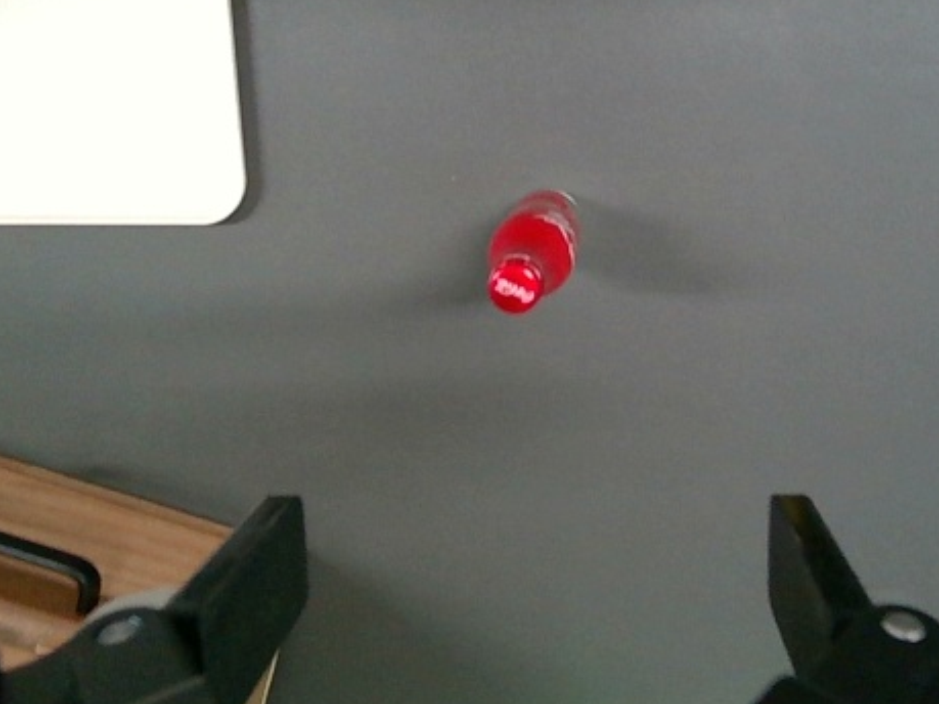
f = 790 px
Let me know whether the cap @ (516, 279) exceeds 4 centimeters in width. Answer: no
